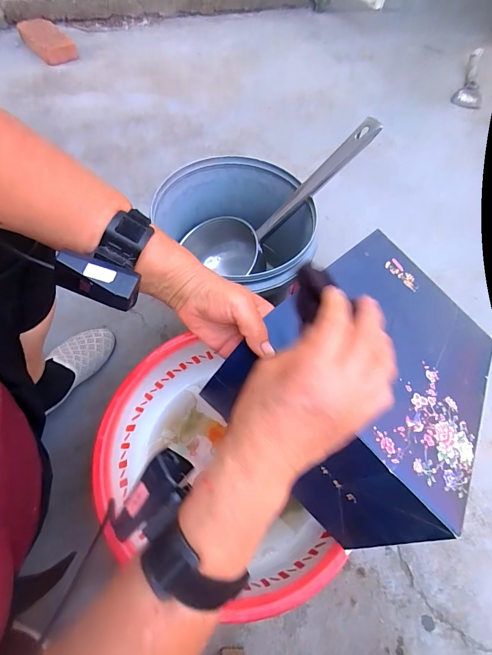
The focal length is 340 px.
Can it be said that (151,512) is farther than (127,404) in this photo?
No

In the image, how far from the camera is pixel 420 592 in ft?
1.70

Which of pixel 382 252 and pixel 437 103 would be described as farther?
pixel 437 103

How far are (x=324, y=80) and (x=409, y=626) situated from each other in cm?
143.7

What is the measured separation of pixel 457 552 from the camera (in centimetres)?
54.7

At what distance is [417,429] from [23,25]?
5.527ft

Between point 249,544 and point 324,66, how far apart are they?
58.05 inches

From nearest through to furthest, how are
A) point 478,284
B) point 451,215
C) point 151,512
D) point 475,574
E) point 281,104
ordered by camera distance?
point 151,512
point 475,574
point 478,284
point 451,215
point 281,104

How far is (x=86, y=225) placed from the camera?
0.979 ft

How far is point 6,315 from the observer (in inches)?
14.97

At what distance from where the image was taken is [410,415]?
34.1 cm

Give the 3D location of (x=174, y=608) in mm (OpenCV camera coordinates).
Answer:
(-44, 173, 206)

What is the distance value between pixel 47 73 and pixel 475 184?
1.43 metres

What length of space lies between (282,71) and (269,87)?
9.6 centimetres

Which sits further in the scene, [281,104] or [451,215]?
[281,104]

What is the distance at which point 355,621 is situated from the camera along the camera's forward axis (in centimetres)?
50.2

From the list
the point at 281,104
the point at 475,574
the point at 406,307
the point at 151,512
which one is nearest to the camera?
the point at 151,512

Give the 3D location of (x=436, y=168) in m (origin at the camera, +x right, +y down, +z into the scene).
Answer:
(0.560, -0.469, 0.989)

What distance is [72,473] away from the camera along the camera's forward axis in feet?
1.89

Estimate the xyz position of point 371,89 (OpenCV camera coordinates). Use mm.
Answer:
(411, -782, 1105)

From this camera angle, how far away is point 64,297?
698 mm

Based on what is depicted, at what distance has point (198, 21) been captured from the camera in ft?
4.50

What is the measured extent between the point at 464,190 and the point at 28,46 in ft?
4.97
